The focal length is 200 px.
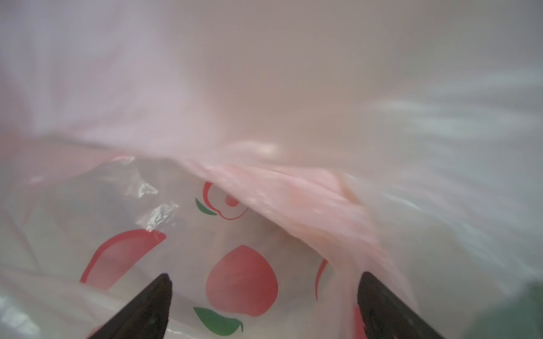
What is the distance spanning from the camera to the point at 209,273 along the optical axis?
0.626ft

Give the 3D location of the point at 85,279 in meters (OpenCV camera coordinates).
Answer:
(-0.172, 0.096, 0.177)

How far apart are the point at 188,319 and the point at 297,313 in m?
0.103

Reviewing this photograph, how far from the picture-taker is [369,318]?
86mm

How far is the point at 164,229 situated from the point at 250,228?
0.085 metres

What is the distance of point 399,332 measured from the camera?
0.225 ft

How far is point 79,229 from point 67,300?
0.188ft

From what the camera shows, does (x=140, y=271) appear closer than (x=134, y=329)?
No

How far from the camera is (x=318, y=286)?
19.9 centimetres

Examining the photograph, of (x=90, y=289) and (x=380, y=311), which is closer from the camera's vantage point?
(x=380, y=311)

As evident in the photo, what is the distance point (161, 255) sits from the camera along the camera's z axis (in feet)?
0.622

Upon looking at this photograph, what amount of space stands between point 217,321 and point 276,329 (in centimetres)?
5.5

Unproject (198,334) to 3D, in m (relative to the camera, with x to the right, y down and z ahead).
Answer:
(-0.067, 0.141, 0.178)

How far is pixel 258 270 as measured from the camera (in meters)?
0.196

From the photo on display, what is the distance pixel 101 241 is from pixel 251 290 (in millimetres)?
152

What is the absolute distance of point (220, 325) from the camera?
182mm

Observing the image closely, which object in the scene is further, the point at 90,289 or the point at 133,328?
the point at 90,289

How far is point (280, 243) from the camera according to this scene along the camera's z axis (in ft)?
0.672

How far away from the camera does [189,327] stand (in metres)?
0.179

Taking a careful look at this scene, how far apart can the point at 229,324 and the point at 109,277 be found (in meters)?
0.120

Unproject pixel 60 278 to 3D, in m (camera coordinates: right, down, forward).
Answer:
(-0.194, 0.094, 0.175)
